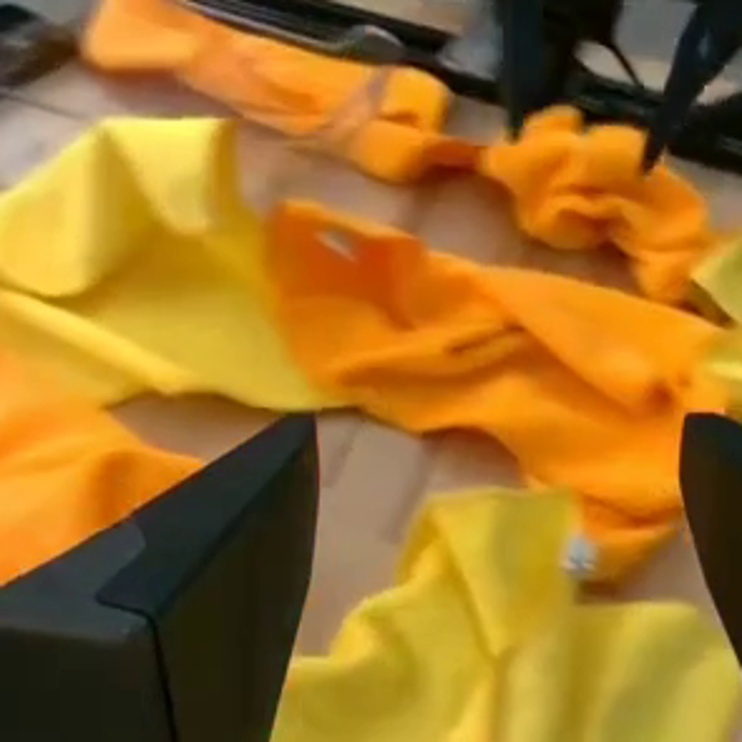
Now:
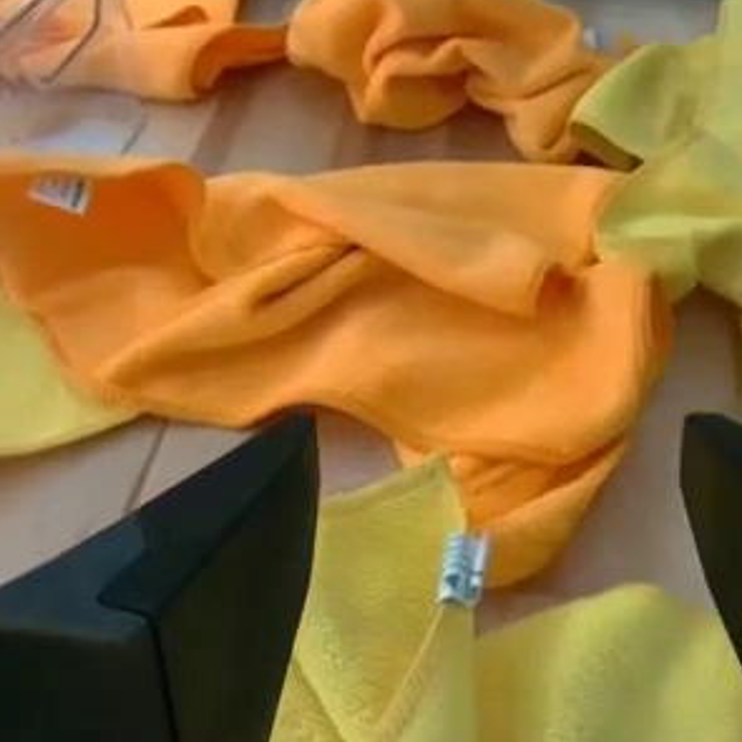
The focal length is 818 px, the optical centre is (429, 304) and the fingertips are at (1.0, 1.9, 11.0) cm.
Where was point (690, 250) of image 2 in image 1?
out of view
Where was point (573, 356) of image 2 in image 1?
[660, 446]
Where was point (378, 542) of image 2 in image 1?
[525, 528]
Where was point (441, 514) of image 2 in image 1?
[564, 522]
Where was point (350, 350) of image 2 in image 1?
[503, 400]
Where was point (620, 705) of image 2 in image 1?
[658, 673]
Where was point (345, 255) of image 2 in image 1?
[509, 332]
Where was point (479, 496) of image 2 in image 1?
[587, 518]
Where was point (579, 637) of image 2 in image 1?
[641, 624]
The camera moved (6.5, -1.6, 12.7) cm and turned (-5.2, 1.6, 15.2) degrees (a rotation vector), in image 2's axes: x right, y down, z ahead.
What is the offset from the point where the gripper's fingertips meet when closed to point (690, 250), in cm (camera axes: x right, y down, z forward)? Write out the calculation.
In image 1: out of view, so can't triangulate
Estimated depth ≈ 30.7 cm
Right of the camera = (x - centre x) × depth / focal length = (690 - 429) × 30.7 / 818 = 9.8 cm
Down from the camera = (y - centre y) × depth / focal length = (250 - 304) × 30.7 / 818 = -2.0 cm
From the fingertips = (right, down, depth) - fingertips = (9.8, -2.0, 30.7) - (1.0, 1.9, 11.0) = (8.8, -3.9, 19.7) cm
Between the fingers? no
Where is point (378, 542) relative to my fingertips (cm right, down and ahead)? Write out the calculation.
In image 1: (525, 528)
Lens distortion: small
Without the rotation = (525, 528) rotated by (5.2, -1.6, -15.2) degrees = (545, 421)
Parallax in x = 545 - 378 = 167 px
Pixels from centre = 545 - 429 = 116 px
Depth = (focal length × move right - pixels from centre × move ahead) / parallax = (818 × 6.5 - 116 × 12.7) / 167 = (5317 - 1473.2) / 167 = 3843.8 / 167 = 23.0 cm
Right of the camera = (x - centre x) × depth / focal length = (378 - 429) × 23.0 / 818 = -1.4 cm
Down from the camera = (y - centre y) × depth / focal length = (542 - 304) × 23.0 / 818 = 6.7 cm
From the fingertips = (right, down, depth) - fingertips = (-1.4, 6.7, 23.0) - (1.0, 1.9, 11.0) = (-2.4, 4.8, 12.0) cm
Between the fingers? no
